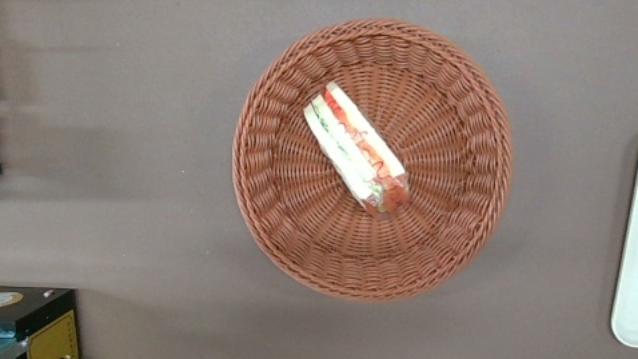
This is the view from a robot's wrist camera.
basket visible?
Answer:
Yes
